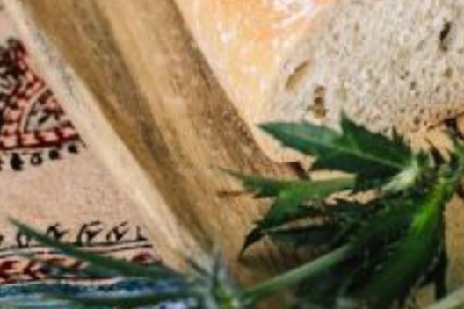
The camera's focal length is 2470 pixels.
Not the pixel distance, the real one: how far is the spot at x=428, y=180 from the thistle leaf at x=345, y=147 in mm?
Roughly 25 millimetres

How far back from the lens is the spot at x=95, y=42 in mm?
Roughly 727 millimetres

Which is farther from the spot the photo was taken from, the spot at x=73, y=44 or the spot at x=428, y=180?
The spot at x=73, y=44

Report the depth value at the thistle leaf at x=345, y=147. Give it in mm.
Roughly 619 millimetres

